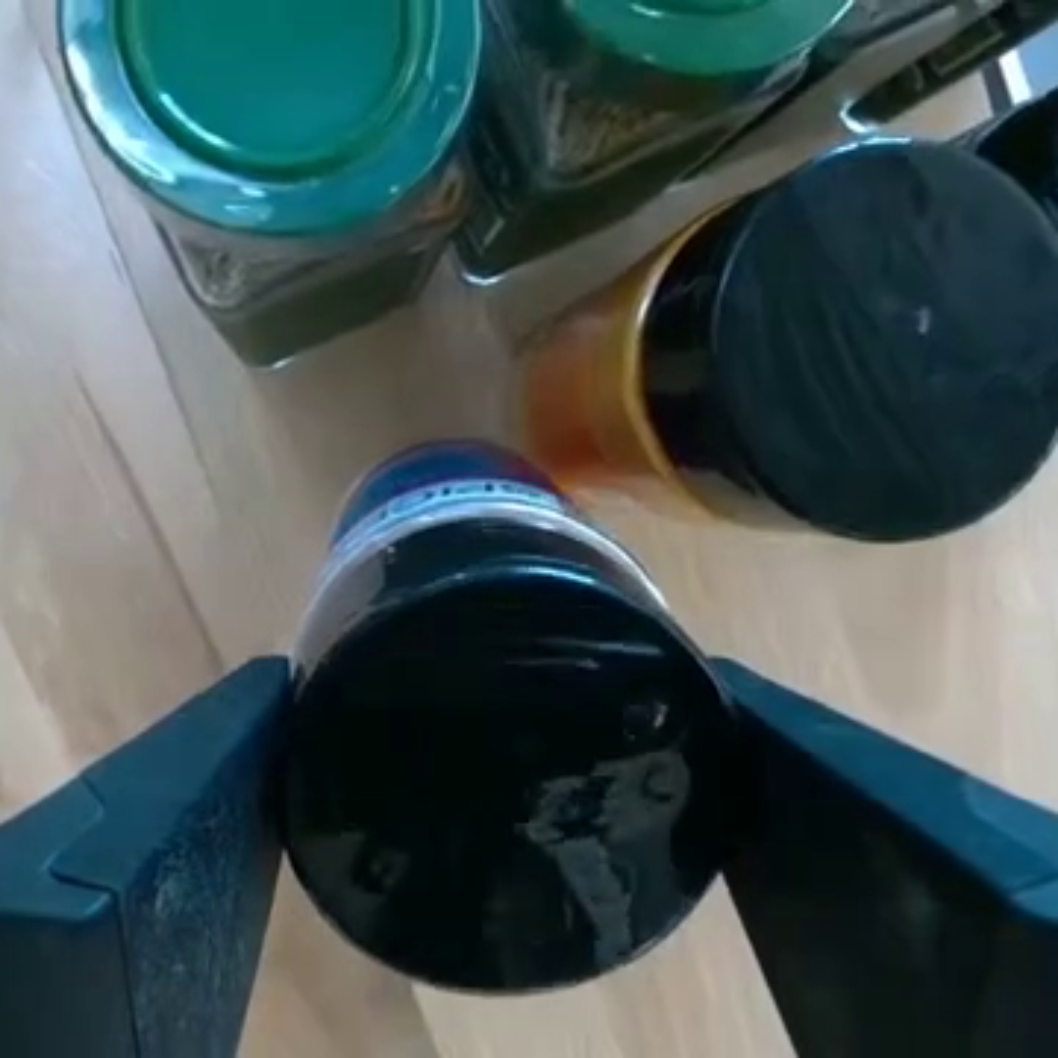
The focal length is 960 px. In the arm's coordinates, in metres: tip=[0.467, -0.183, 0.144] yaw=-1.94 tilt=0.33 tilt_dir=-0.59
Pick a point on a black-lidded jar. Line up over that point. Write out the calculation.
Black-lidded jar: pixel (504, 747)
Where the gripper would land: (500, 701)
Offset right in the image ≈ -0.004 m
Offset up in the image ≈ 0.001 m
Image right, in the arm's axes = (cos(yaw), sin(yaw)) = (cos(-1.94), sin(-1.94)) = (-0.361, -0.933)
Image up, in the arm's axes = (-sin(yaw), cos(yaw)) = (0.933, -0.361)
Move = offset right × image right + offset up × image up = -0.004 × (-0.361, -0.933) + 0.001 × (0.933, -0.361) = (0.002, 0.003) m
Goal = tip + move = (0.467, -0.183) + (0.002, 0.003) = (0.469, -0.180) m
Length of the move = √(0.002² + 0.003²) = 0.004 m
Already lined up (within 0.02 m)? 0.004 < 0.02, so yes
